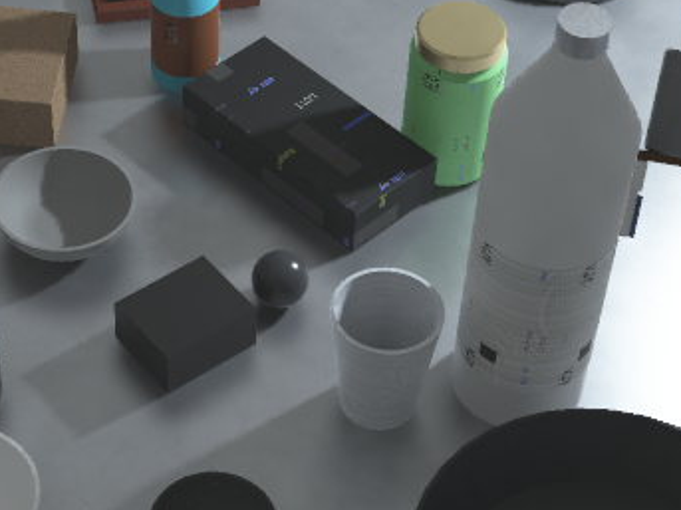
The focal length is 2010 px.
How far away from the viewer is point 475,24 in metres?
1.388

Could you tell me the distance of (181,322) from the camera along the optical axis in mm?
1308

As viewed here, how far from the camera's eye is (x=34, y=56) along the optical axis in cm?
146.2

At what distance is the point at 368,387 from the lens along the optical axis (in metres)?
1.264

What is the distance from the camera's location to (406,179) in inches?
55.35

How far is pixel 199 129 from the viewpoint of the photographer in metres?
1.474

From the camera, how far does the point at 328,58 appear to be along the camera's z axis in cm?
154.5

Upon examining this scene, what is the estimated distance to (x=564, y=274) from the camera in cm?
120.0
